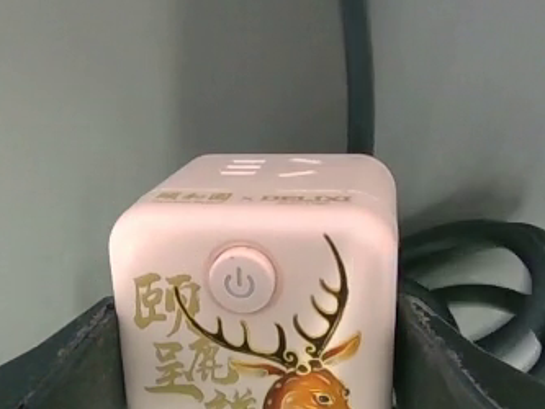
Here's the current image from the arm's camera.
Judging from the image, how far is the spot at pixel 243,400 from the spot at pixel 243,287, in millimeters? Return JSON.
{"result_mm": 24}
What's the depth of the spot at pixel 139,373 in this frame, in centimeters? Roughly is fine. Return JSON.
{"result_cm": 13}
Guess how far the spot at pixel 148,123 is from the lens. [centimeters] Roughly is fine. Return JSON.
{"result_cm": 20}
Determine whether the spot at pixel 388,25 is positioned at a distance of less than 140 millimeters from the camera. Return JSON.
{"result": false}
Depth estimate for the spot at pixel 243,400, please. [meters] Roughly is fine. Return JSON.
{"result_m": 0.13}
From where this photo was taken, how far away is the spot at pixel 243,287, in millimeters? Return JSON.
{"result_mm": 118}
